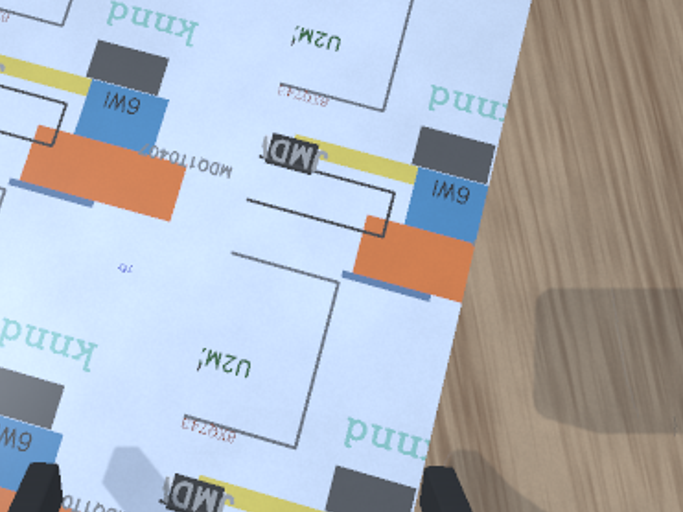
**Which one is more in the foreground, the point at column 512, row 72 or the point at column 91, row 466?**
point at column 91, row 466

**Range to the point at column 358, row 302, in cm?**
17.1

**Determine whether the point at column 536, row 312 is positioned at a distance of less than 10 cm from the camera.**
no

**Could you estimate how far the point at column 610, row 459 is from the camera, in cm?**
17.5

